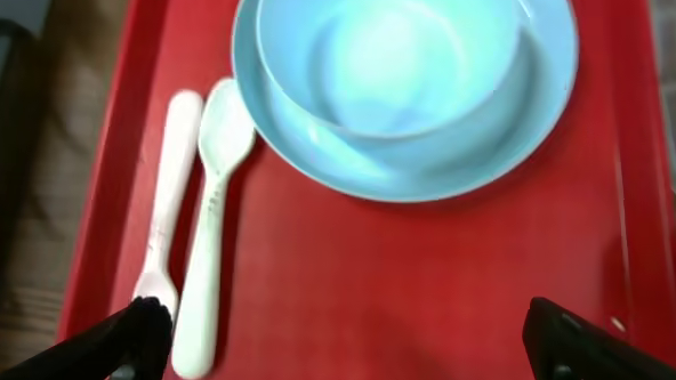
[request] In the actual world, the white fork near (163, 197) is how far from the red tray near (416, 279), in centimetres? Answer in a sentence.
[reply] Going straight from the white fork near (163, 197) to the red tray near (416, 279) covers 14 centimetres.
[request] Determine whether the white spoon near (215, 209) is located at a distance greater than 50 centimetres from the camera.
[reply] No
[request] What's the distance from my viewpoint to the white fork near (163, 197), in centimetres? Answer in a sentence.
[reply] The white fork near (163, 197) appears at a camera distance of 20 centimetres.
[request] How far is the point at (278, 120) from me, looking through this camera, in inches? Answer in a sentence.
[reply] The estimated depth of the point at (278, 120) from the camera is 8 inches.
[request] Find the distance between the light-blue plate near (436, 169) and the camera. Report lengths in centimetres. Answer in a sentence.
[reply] The camera sees the light-blue plate near (436, 169) at a depth of 20 centimetres.
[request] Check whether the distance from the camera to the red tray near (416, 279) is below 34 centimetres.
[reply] Yes
